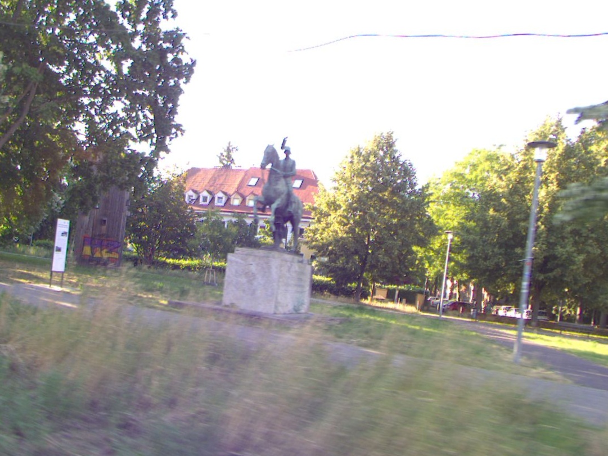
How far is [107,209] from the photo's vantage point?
37979 millimetres

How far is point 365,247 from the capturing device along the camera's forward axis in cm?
4207

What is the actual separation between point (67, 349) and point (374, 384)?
3298 mm

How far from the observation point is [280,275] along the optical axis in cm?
1570

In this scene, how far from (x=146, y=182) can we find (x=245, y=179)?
1883 inches

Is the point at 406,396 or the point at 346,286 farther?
the point at 346,286

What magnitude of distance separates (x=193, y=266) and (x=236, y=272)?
133ft

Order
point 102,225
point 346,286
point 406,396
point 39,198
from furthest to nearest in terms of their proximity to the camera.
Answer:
1. point 346,286
2. point 102,225
3. point 39,198
4. point 406,396

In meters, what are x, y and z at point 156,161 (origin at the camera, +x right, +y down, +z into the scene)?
(-6.03, -2.63, 22.43)

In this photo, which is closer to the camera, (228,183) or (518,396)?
(518,396)

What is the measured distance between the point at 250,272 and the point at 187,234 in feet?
126

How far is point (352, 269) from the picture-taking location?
131ft

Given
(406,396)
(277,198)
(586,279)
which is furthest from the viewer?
(586,279)

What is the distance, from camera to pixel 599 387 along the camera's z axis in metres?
10.8

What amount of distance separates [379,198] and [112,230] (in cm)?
1882

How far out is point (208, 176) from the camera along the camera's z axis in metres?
76.6

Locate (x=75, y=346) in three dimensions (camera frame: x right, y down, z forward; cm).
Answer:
(-256, 127, 593)

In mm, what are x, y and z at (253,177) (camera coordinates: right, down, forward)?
(-6856, -6369, 73887)

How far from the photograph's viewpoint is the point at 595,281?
36.3 metres

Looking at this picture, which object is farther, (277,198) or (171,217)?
(171,217)

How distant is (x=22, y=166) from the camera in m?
26.9

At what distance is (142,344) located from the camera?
641 centimetres

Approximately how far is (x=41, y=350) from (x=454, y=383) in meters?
4.69
